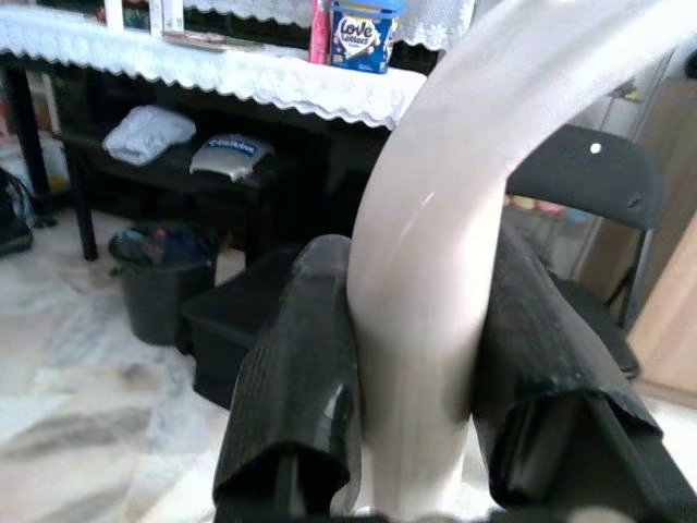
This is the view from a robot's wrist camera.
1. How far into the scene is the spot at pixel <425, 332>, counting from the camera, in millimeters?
about 63 mm
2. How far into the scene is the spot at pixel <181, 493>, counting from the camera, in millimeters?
about 844 mm
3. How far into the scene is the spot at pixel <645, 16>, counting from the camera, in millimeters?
about 63 mm
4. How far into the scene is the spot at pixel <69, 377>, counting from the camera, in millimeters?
about 1023 mm
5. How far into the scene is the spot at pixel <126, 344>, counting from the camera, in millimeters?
about 1142 mm
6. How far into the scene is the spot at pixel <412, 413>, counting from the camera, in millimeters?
about 71 mm
